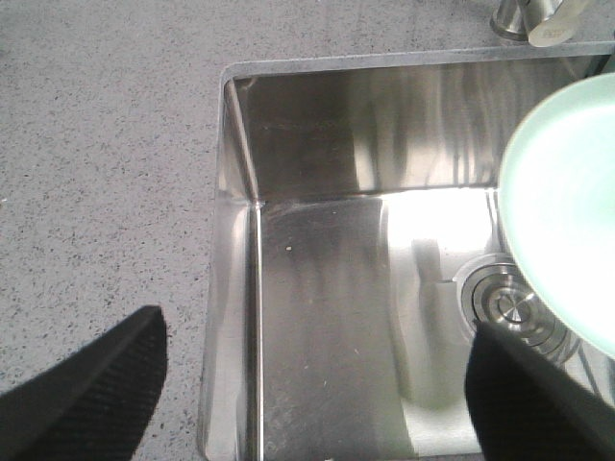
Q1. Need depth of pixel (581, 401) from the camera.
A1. 7.9 centimeters

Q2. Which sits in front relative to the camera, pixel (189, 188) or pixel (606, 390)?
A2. pixel (189, 188)

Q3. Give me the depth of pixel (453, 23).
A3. 48.1 centimeters

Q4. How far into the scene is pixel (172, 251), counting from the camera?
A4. 32.3 centimeters

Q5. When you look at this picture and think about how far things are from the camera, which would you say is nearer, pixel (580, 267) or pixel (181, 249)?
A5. pixel (580, 267)

